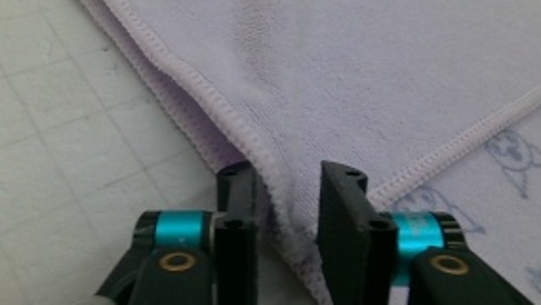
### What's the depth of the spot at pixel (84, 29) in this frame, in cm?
13.9 centimetres.

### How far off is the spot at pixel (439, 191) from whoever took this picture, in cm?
About 13.3 centimetres.

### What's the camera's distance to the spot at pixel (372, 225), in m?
The camera is 0.073 metres from the spot at pixel (372, 225).

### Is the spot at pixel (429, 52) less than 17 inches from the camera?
Yes.

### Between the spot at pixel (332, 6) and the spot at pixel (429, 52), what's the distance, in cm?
Roughly 4.6 centimetres in a straight line.

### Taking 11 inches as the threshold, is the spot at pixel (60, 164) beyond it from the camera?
No.

